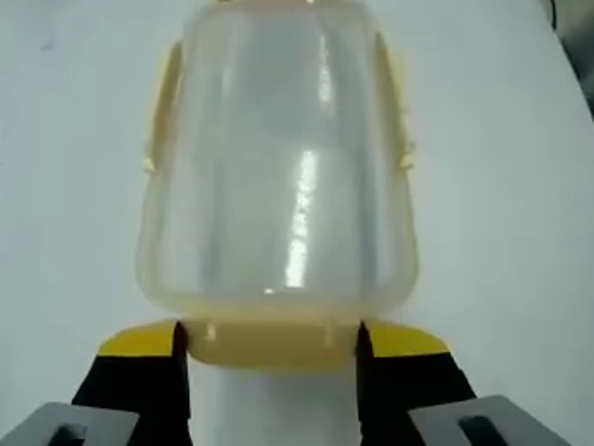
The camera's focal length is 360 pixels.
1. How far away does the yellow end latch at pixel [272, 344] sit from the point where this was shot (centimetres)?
11.9 centimetres
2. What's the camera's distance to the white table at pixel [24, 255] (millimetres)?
254 millimetres
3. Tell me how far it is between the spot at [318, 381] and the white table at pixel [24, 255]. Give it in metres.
0.261 metres
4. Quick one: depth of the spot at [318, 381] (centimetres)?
21.7 centimetres
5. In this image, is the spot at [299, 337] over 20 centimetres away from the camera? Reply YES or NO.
NO
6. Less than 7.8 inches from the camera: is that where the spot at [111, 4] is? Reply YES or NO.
NO
